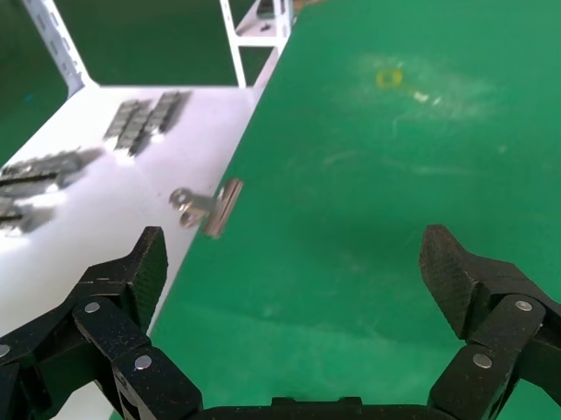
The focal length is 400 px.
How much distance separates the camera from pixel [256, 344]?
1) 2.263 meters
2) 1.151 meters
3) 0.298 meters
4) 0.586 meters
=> 3
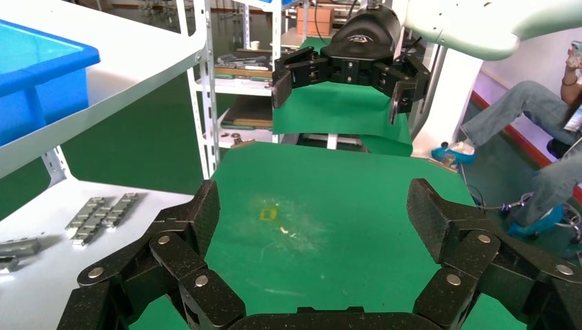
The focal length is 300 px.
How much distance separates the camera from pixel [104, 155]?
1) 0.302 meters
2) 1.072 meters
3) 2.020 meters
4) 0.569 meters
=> 3
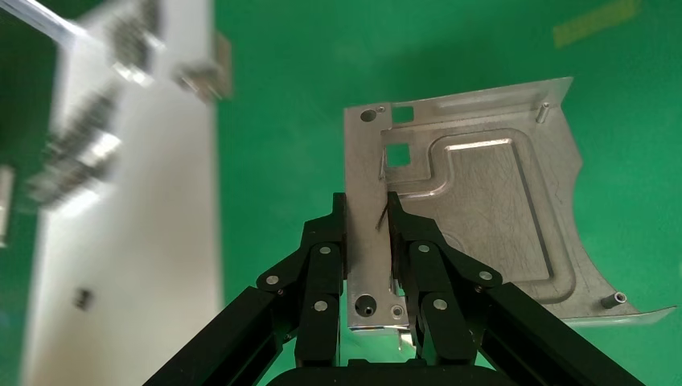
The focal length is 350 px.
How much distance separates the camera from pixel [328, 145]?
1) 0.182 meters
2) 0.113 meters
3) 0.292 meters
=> 3
